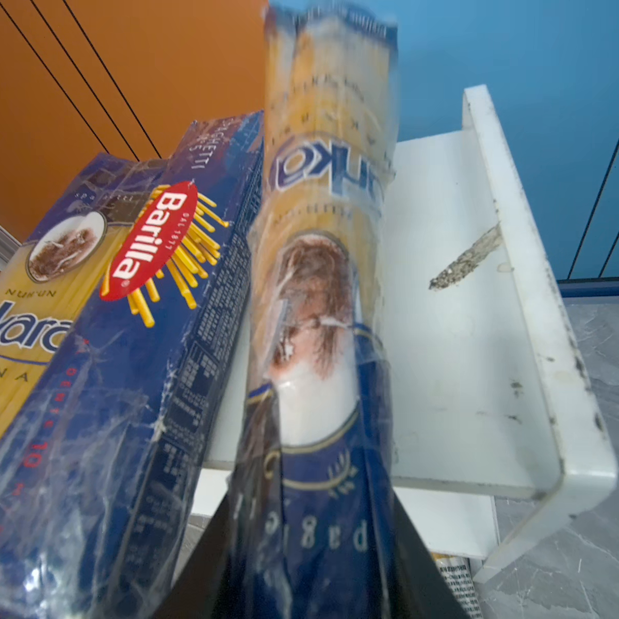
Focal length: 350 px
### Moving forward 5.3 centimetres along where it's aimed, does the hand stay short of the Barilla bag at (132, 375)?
No

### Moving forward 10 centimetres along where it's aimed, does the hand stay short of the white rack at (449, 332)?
No

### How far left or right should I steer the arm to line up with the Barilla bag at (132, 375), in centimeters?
Left by 6.3 centimetres

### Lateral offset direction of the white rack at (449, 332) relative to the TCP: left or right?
Right

